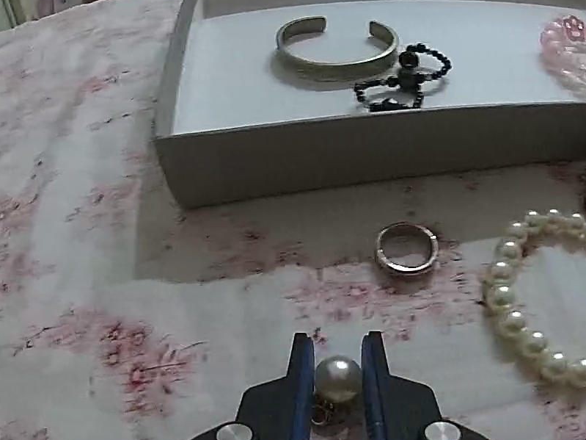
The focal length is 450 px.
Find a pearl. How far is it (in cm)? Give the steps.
Position in the image: (340, 374)
Edge pixels: (338, 355), (338, 405)
Size in the image = 405 - 355 = 50 px
True size: about 1.4 cm
Distance from the camera = focal length * true size / size in the image = 450 * 1.4 / 50 = 12.6 cm
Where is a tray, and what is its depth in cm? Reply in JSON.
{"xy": [238, 136], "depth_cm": 14.1}
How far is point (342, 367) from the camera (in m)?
0.119
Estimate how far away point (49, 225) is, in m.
0.159
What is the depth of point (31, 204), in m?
0.167
